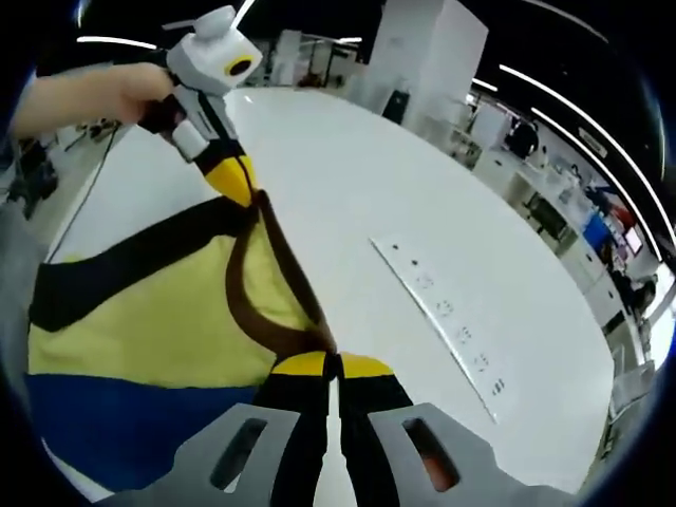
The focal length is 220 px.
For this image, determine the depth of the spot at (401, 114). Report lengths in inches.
It's roughly 83.8 in from the lens.
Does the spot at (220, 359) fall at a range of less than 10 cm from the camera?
Nope.
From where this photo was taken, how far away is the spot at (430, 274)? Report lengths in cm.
That's 27.6 cm.
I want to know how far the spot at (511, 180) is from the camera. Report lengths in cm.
Around 140.9 cm.
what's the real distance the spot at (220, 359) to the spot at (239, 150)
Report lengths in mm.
approx 189 mm
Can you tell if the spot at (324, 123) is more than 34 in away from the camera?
Nope.
